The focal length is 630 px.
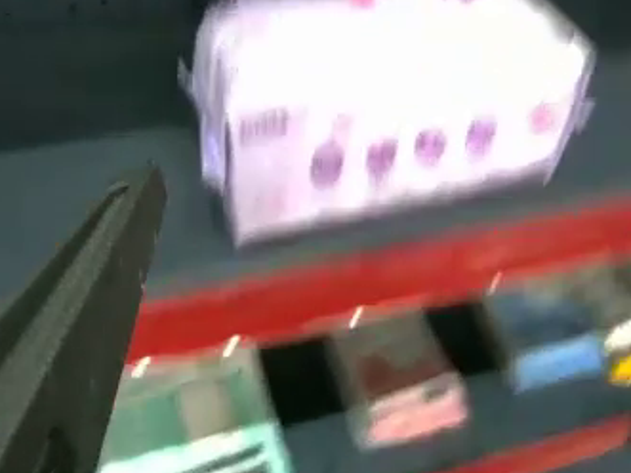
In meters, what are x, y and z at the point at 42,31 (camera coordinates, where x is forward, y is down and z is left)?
(0.499, -0.161, 0.213)

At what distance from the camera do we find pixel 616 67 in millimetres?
459

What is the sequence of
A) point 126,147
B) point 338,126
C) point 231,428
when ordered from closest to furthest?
point 338,126, point 126,147, point 231,428

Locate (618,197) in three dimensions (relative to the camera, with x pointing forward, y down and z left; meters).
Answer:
(0.368, -0.024, -0.186)

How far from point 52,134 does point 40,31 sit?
12.9cm

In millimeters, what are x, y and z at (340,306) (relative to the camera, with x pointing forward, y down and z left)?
(365, 41, -15)

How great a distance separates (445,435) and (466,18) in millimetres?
510

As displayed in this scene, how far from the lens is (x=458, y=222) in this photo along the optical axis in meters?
0.36

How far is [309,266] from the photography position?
346 millimetres

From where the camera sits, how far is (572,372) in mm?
738

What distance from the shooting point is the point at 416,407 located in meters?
0.68

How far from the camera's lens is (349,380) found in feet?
2.28

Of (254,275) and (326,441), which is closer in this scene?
(254,275)

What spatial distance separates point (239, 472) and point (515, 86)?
465 millimetres

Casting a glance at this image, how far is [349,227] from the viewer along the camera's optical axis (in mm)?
358

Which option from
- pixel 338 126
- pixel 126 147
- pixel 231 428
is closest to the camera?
pixel 338 126

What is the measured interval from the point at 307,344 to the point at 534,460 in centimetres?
29.4

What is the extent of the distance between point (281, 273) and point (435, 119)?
0.12 metres

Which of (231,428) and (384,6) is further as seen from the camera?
(231,428)

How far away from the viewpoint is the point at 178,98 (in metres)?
0.45

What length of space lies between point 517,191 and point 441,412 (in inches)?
15.25

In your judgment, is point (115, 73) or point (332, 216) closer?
point (332, 216)

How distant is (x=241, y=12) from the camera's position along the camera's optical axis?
0.33 m
